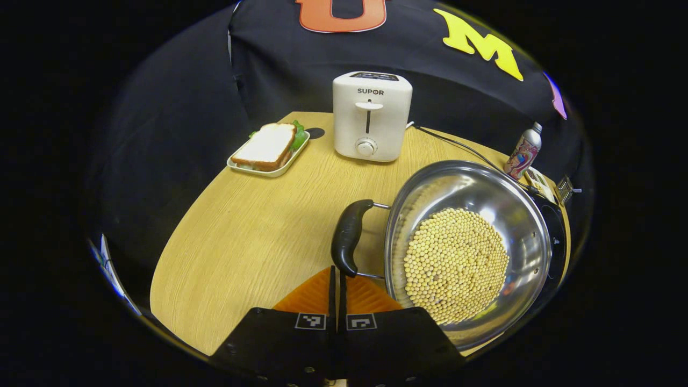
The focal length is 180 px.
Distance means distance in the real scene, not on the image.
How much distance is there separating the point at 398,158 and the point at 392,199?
0.367 ft

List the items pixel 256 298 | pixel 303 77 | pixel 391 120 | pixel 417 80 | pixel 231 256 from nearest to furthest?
pixel 256 298 < pixel 231 256 < pixel 391 120 < pixel 417 80 < pixel 303 77

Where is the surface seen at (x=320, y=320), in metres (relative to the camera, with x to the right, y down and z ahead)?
(-0.011, 0.068, 0.063)

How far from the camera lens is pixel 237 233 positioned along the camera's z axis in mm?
198

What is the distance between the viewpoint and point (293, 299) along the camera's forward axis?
0.293 feet

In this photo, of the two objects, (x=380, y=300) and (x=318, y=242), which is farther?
(x=318, y=242)

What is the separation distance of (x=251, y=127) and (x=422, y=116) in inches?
24.40

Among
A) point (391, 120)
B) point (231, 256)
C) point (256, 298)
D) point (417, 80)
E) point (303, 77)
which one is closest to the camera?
point (256, 298)

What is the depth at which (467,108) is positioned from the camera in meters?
0.38

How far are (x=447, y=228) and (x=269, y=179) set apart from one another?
0.931 ft

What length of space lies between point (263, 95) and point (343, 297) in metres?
0.68

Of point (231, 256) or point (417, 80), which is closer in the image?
point (231, 256)

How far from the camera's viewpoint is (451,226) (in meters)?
0.20

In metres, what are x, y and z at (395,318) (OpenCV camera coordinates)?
(0.026, 0.069, 0.062)

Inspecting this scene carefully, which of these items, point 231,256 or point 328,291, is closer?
point 328,291

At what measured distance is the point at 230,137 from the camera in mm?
496

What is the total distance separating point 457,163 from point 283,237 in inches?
9.97

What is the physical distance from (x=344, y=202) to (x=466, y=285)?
20.9 centimetres

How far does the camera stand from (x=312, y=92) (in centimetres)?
46.2

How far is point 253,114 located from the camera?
529 mm

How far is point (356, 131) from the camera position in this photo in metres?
0.24

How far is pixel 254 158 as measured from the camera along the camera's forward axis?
0.25 metres

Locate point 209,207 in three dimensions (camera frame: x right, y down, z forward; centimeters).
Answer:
(-22.0, 2.1, 22.2)
